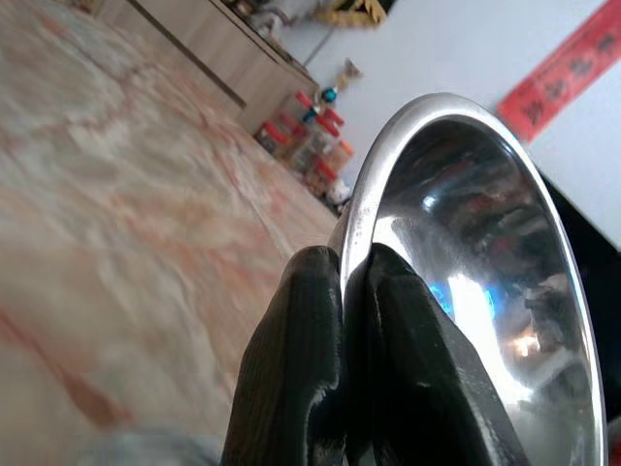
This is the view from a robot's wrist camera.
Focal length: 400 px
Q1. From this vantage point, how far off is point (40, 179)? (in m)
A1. 0.318 metres

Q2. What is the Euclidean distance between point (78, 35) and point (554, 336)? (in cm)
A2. 74.2 centimetres

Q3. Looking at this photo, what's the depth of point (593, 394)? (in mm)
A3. 169 millimetres

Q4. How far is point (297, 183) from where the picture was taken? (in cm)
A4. 89.7 centimetres

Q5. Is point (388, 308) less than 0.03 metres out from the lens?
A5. No

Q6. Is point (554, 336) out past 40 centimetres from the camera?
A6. No

